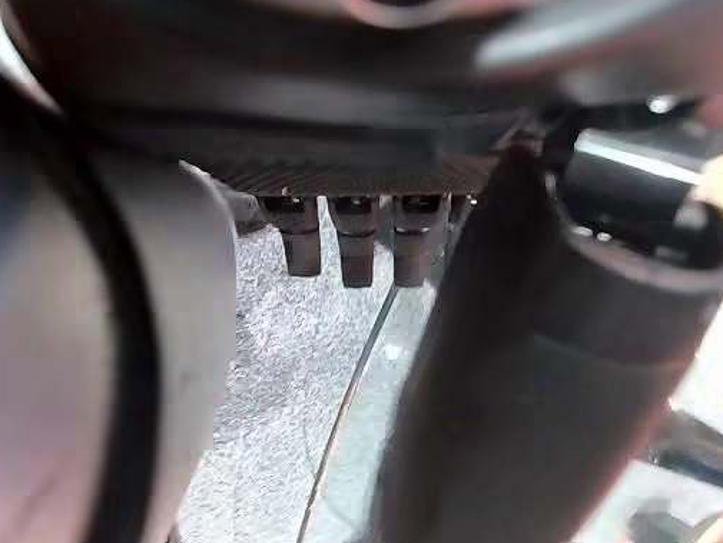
Question: What's the camera's distance to the spot at (423, 348), in mm? Leave out the unit.
Answer: 76

Question: depth from camera for the spot at (360, 182)
Give it in mm. Leave out the unit.
Answer: 81

Question: Which is the more distant of the spot at (248, 532) and the spot at (380, 123)?
Answer: spot at (248, 532)

Question: Guess how far the spot at (603, 3) is from the lens. Give it in mm. Leave out the unit.
Answer: 50

Question: How much distance separates the camera from the spot at (606, 476), in mm? Leave out the unit.
Answer: 64

